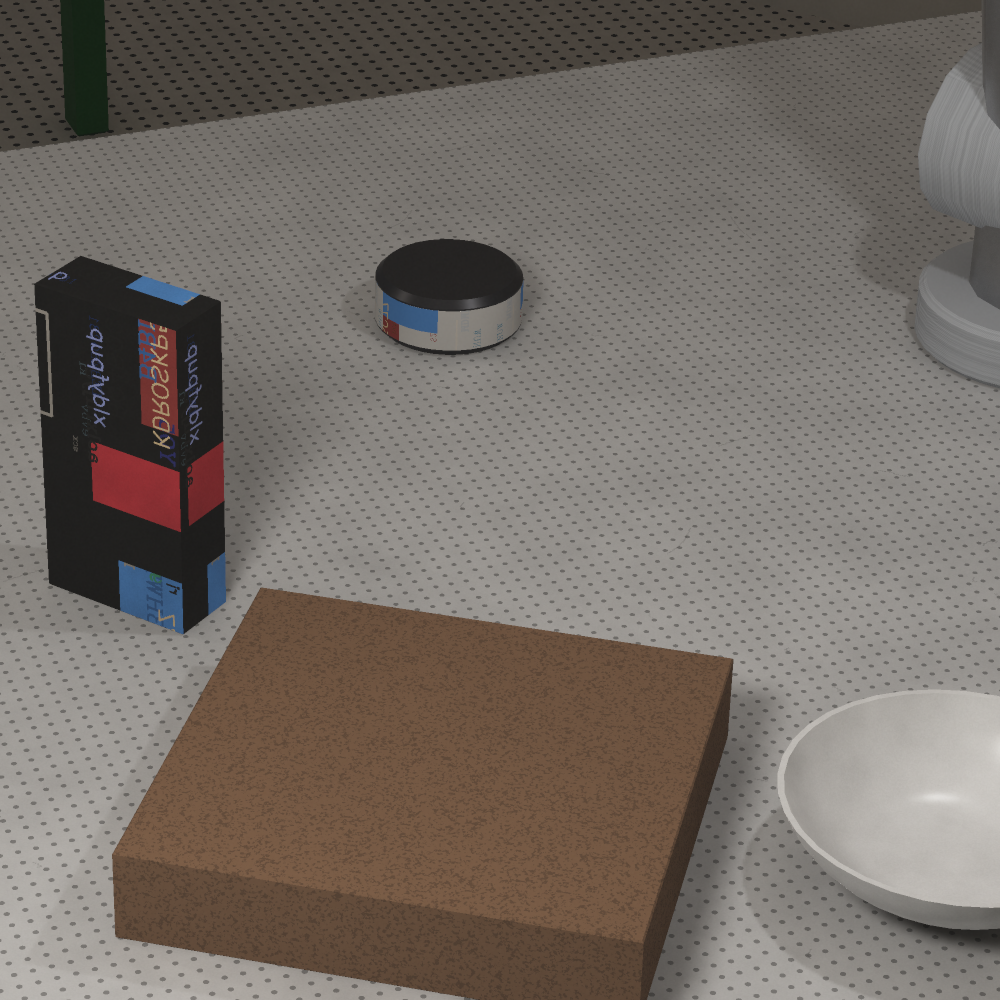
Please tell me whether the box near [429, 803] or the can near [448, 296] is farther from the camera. The can is more distant.
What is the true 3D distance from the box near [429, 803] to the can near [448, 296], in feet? ~1.6ft
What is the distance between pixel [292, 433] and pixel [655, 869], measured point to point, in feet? About 1.6ft.
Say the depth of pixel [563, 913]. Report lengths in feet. It's 4.6ft away.
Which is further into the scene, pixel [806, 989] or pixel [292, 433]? Pixel [292, 433] is deeper.
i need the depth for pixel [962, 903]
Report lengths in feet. Roughly 4.6ft from the viewpoint.
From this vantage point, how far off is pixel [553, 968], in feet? Depth: 4.6ft.
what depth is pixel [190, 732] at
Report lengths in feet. I'd say 4.9ft.
